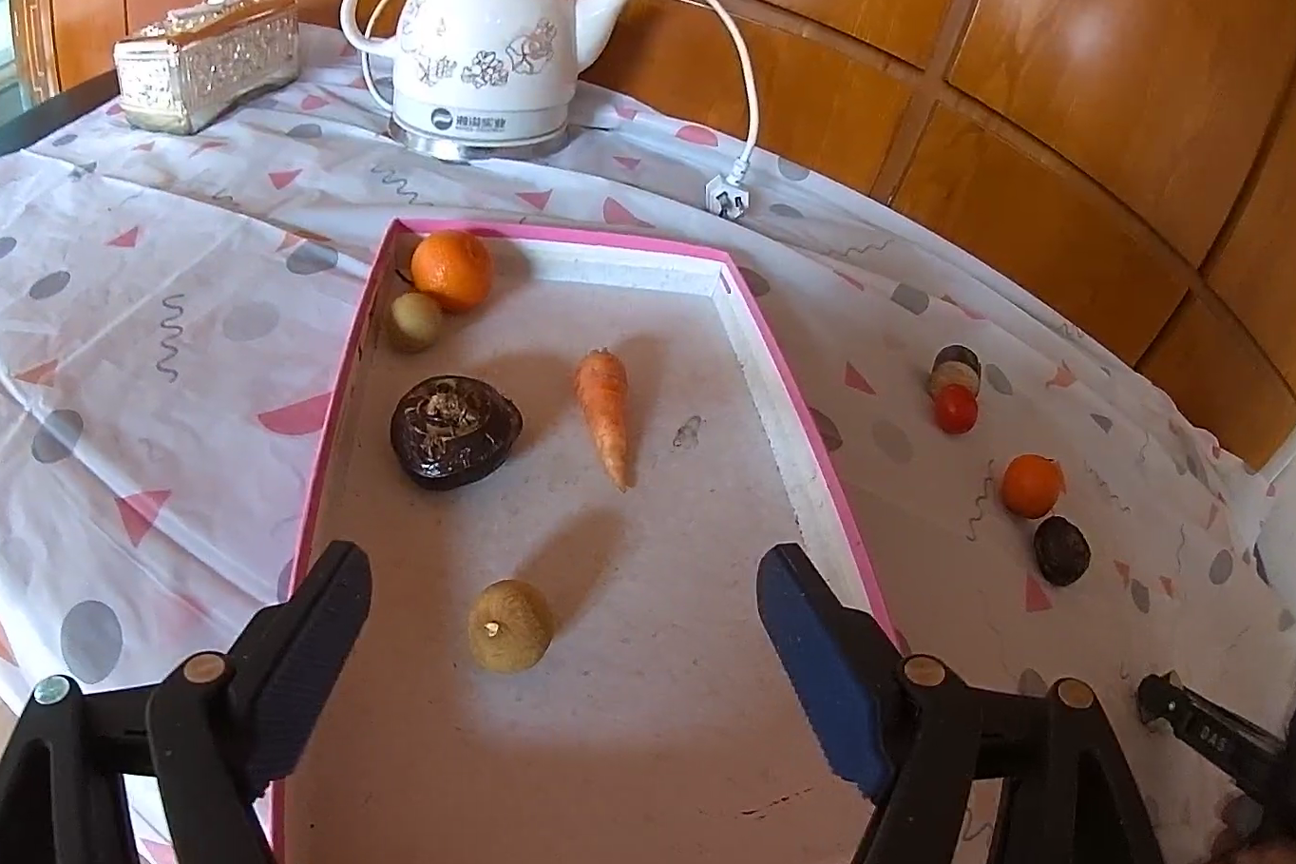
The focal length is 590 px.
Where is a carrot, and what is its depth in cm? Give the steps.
Pixel: (604, 410)
Endpoints: (600, 349), (605, 472)
Apparent size = sqrt((605 - 600)^2 + (472 - 349)^2) = 123 px
True size: about 5.2 cm
Depth = focal length * true size / apparent size = 590 * 5.2 / 123 = 24.9 cm
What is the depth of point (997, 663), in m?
0.191
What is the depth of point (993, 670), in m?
0.188
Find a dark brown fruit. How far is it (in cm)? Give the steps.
Pixel: (456, 430)
Endpoints: (407, 475), (494, 387)
Apparent size = sqrt((494 - 407)^2 + (475 - 387)^2) = 124 px
True size: about 4.5 cm
Depth = focal length * true size / apparent size = 590 * 4.5 / 124 = 21.4 cm
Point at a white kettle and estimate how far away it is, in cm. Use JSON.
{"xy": [486, 41], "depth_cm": 35.2}
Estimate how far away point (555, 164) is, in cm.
42.6
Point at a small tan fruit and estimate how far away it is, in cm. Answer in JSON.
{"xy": [511, 624], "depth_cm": 15.6}
